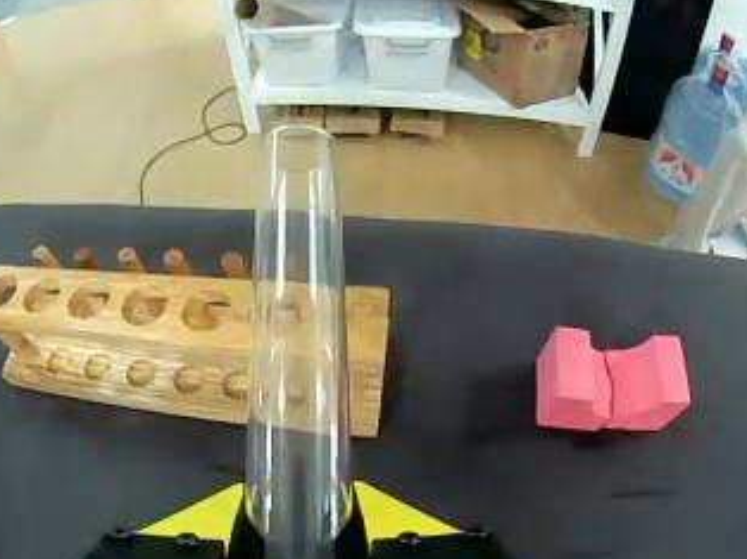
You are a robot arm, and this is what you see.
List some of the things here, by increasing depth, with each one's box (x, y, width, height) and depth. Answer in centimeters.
pink block: [535, 326, 76, 105], 22.3 cm
pink block: [602, 335, 90, 96], 22.3 cm
large blue water bottle: [647, 64, 93, 138], 112.0 cm
cardboard box: [388, 109, 59, 29], 153.8 cm

